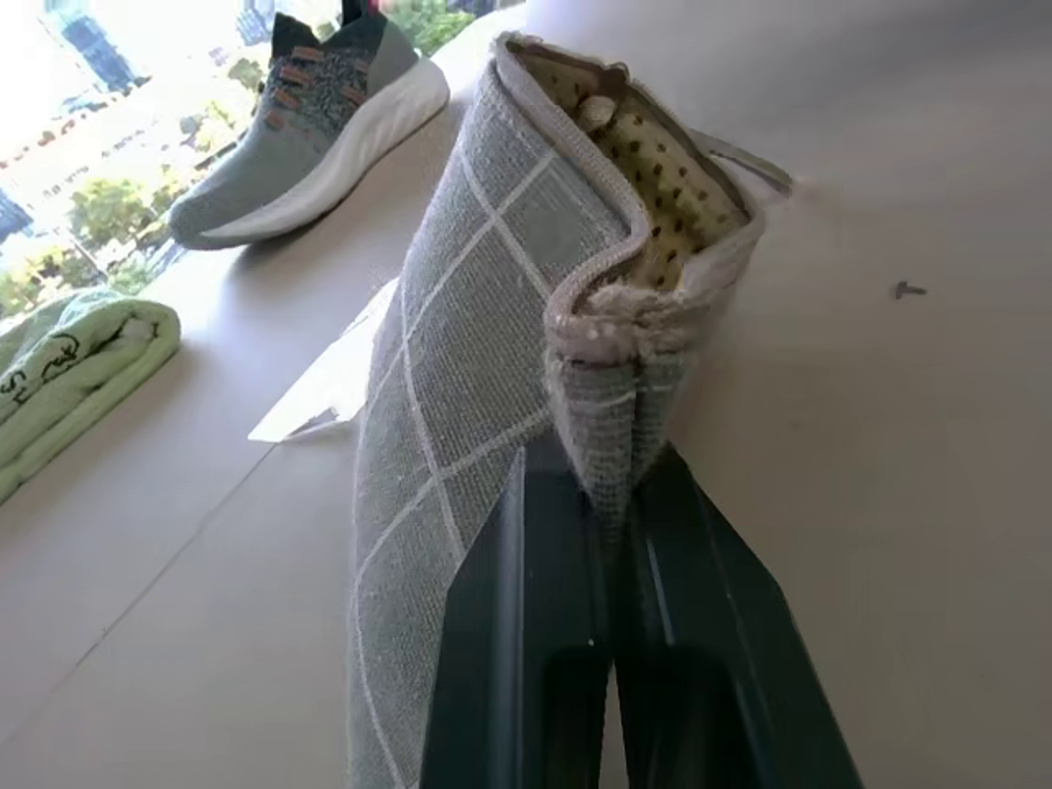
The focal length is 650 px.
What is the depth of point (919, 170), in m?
0.19
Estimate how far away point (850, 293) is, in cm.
16.6
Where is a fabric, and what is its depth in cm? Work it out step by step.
Location: (516, 327)
Edge pixels: (348, 746), (615, 167)
Span in the image = sqrt((615 - 348)^2 + (746 - 167)^2) = 638 px
Actual span: about 11.8 cm
Depth = focal length * actual span / span in the image = 650 * 11.8 / 638 = 12.0 cm
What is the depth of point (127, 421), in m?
0.33
